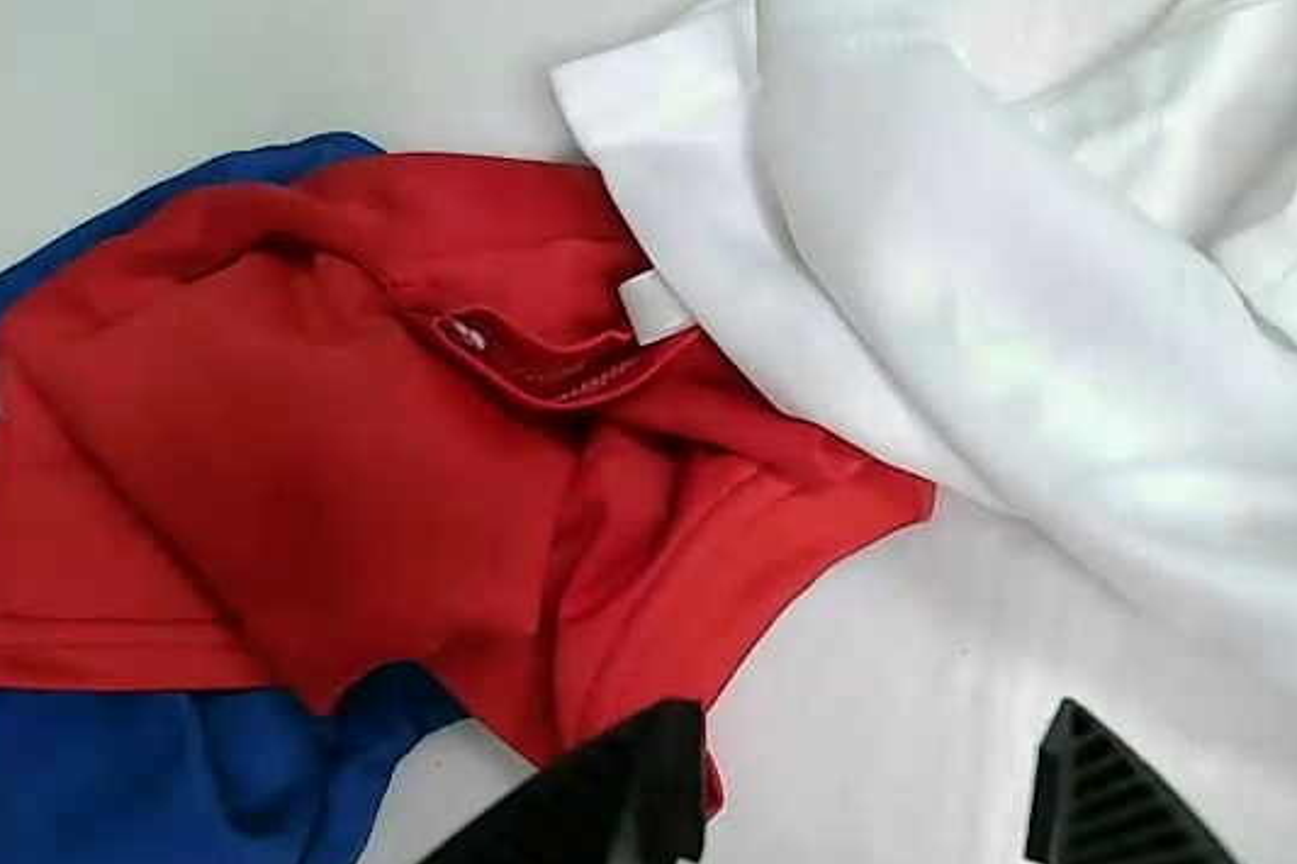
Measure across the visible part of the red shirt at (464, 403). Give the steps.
Physical span: about 12.3 cm
Opposite edges: (428, 666), (498, 163)
Span in the image = sqrt((498 - 428)^2 + (666 - 163)^2) = 508 px
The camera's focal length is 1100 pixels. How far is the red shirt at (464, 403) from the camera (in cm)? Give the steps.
Depth = focal length * physical span / span in the image = 1100 * 12.3 / 508 = 26.6 cm
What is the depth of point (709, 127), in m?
0.263
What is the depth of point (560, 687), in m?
0.238
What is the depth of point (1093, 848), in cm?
10.3
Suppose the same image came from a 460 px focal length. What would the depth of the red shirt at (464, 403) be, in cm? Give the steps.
Depth = focal length * physical span / span in the image = 460 * 12.3 / 508 = 11.1 cm
